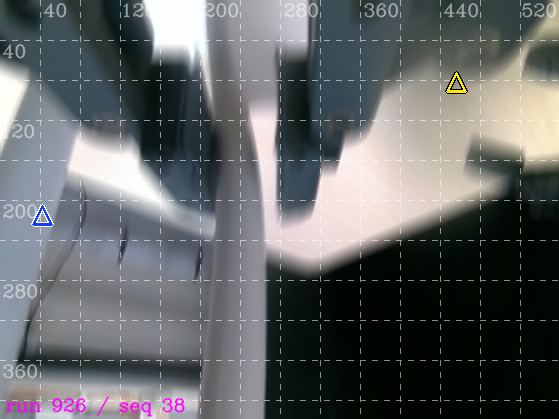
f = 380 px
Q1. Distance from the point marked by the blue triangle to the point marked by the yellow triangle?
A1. I get 356 mm.

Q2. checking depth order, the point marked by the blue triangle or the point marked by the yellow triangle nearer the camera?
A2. That would be the point marked by the blue triangle.

